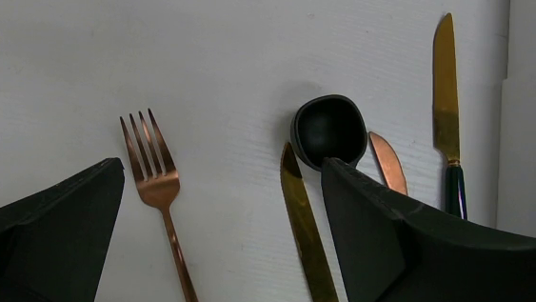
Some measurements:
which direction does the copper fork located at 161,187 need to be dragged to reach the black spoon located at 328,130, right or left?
Right
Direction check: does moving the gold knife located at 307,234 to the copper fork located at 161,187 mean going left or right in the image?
Left
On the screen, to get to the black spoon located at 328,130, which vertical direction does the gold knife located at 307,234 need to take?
Up
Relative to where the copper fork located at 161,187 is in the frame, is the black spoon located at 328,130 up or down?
Up
